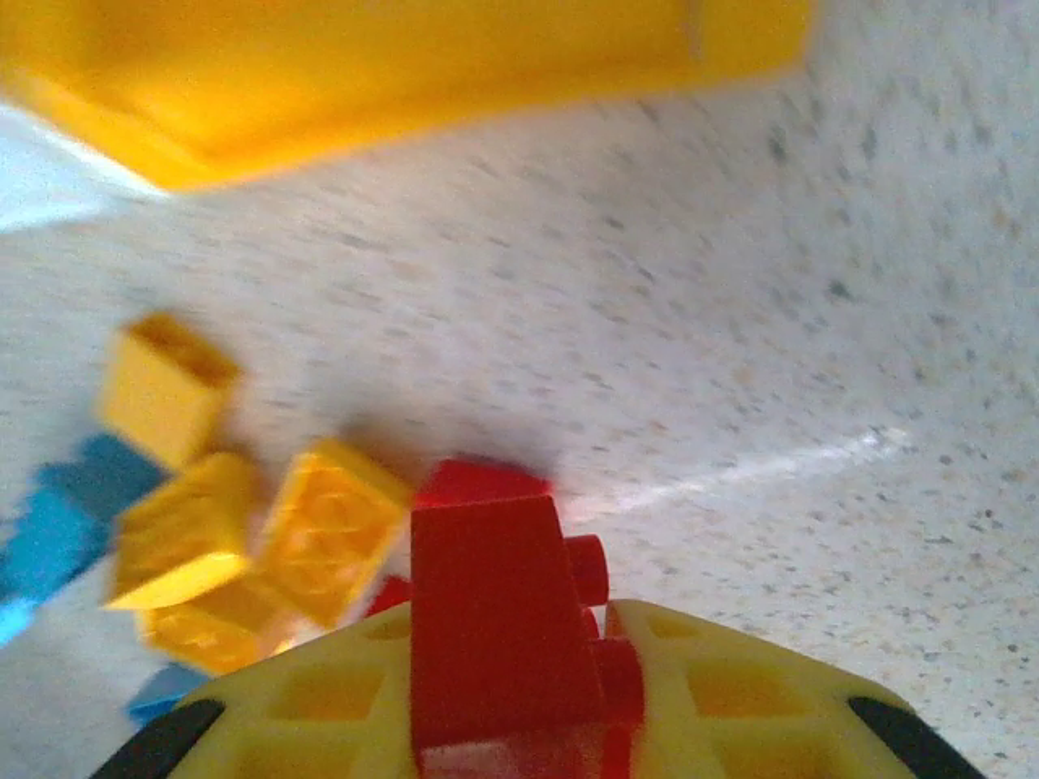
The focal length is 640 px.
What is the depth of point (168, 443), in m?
0.19
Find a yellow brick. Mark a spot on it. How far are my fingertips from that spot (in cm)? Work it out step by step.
Where the fingertips would meet: pixel (531, 632), depth ≈ 9.3 cm
Yellow brick: pixel (171, 380), depth ≈ 17.6 cm
Forward = object depth − fingertip depth = 17.6 − 9.3 = 8.3 cm
Right of the fingertips ≈ -9.9 cm
Down from the fingertips ≈ -3.9 cm
Straight-line distance = √(forward² + right² + down²) = √(8.3² + (-9.9)² + (-3.9)²) = 13.5 cm
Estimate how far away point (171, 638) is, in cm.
22.6
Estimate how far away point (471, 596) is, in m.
0.08
